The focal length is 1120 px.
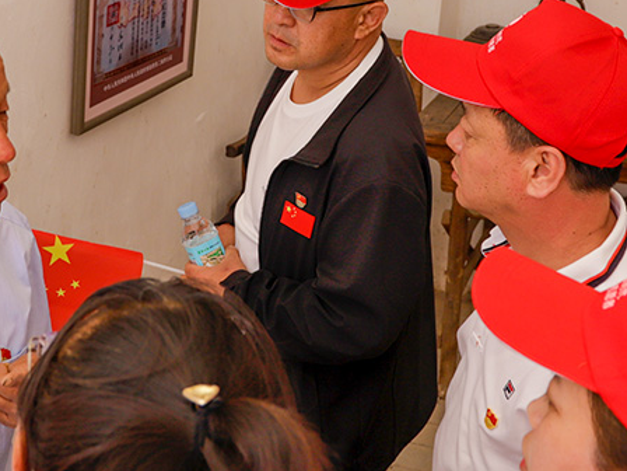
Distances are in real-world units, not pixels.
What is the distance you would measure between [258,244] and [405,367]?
0.47m

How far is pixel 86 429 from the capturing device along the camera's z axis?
1.21m

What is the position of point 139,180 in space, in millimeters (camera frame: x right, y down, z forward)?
(-673, -214, 4276)

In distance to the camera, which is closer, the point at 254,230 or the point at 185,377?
the point at 185,377

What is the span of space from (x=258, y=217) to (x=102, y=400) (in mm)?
1683

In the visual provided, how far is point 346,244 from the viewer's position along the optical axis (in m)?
2.53

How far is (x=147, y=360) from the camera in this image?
1249mm

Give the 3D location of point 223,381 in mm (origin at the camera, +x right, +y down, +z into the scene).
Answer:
(-102, 162, 1274)

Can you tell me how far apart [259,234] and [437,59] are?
64cm

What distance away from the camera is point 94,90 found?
12.1 feet

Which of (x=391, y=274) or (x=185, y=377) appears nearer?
(x=185, y=377)

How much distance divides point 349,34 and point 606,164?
0.78 meters

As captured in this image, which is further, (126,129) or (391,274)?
(126,129)

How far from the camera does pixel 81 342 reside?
4.22 feet

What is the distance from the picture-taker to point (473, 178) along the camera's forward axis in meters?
2.36

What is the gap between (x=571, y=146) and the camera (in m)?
2.22

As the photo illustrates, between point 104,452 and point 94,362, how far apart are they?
0.36ft

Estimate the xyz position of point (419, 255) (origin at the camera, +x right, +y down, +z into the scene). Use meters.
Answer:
(0.24, 0.04, 2.58)

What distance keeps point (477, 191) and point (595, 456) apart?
36.4 inches

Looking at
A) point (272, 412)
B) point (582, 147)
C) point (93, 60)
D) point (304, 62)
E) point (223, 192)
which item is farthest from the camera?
point (223, 192)

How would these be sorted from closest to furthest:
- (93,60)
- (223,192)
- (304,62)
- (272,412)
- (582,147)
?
(272,412)
(582,147)
(304,62)
(93,60)
(223,192)

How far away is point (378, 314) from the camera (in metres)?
2.50

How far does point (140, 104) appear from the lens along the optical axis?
13.5 feet
